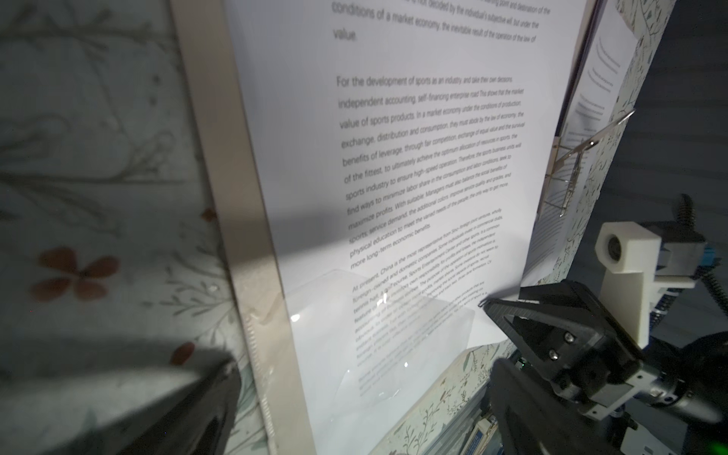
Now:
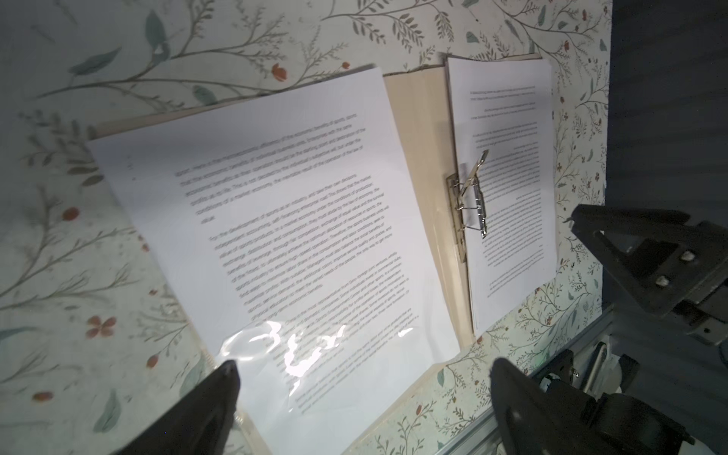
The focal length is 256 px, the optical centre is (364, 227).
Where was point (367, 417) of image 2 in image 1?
[410, 409]
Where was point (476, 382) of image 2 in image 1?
[482, 366]
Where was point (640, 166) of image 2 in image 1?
[625, 186]
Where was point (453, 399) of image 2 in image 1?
[465, 383]
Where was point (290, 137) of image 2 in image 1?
out of view
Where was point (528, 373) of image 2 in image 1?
[508, 357]
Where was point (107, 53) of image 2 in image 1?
out of view
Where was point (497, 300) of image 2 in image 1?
hidden
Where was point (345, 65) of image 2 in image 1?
out of view
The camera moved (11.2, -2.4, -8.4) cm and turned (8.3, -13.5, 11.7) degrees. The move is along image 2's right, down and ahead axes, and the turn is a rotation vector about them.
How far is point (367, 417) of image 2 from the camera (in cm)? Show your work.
Match in image 1: (410, 409)
Lens distortion: small, but non-square pixels can throw off triangulation
Estimated depth ≈ 25.8 cm
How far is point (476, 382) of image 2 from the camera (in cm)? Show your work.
Match in image 1: (482, 366)
Lens distortion: small, but non-square pixels can throw off triangulation
Estimated depth ≈ 34.7 cm
